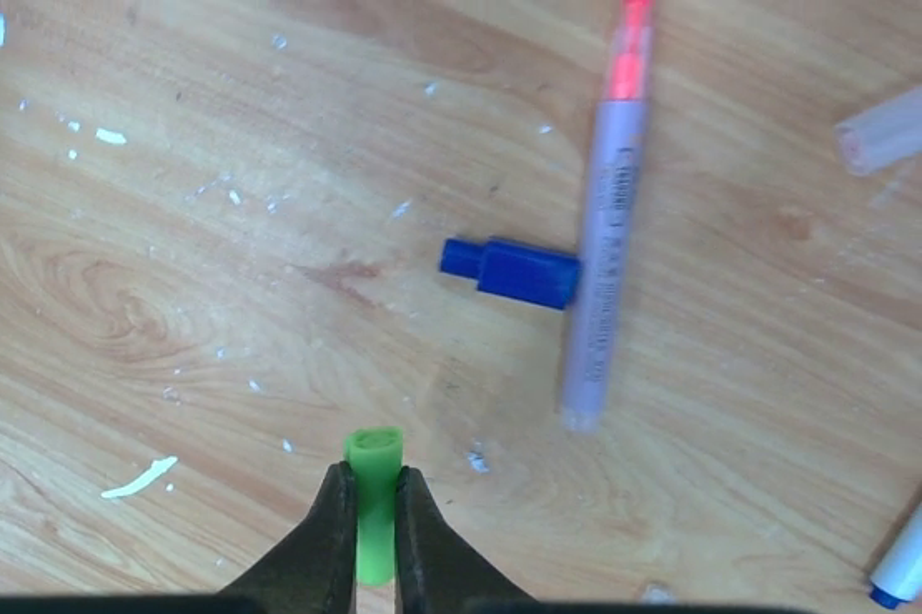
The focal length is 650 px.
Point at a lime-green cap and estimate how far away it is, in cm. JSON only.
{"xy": [376, 448], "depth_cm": 13.9}
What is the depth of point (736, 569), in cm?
18.8
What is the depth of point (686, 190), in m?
0.155
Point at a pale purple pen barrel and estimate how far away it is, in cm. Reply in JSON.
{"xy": [619, 117], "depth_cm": 14.4}
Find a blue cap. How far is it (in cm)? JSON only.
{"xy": [540, 275], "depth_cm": 15.7}
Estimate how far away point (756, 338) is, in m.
0.164
